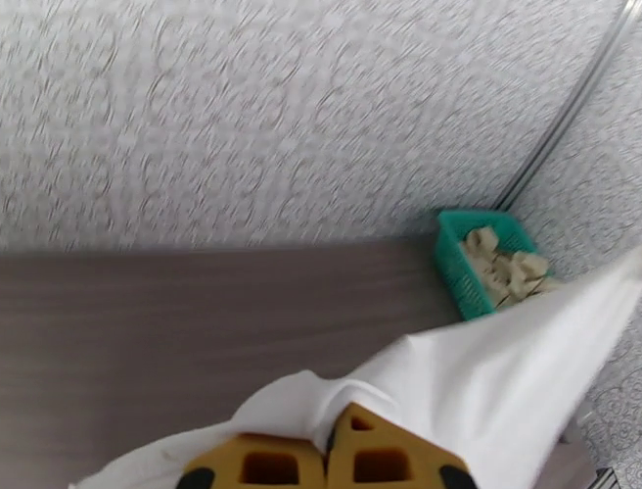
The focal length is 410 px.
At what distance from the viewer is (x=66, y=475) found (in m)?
0.380

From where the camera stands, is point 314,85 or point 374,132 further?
point 374,132

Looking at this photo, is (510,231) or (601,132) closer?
(601,132)

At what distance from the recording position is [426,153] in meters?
0.739

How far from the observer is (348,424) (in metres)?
0.079

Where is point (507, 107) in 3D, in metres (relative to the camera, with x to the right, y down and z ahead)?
(0.369, -0.265, 0.716)

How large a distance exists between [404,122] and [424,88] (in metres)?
0.068

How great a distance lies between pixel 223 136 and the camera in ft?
1.818

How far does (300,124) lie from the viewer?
59.0 centimetres

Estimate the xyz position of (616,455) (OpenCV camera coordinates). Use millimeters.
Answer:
(698, 505, 657)

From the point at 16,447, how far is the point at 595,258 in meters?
1.093

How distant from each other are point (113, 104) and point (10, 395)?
426 millimetres

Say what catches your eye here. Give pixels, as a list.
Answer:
- cloth (454, 398)

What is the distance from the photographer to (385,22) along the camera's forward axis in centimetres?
49.7

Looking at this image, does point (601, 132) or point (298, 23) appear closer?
point (298, 23)

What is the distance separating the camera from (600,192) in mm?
718

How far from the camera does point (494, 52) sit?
0.596 m

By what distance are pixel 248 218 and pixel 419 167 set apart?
33.5cm
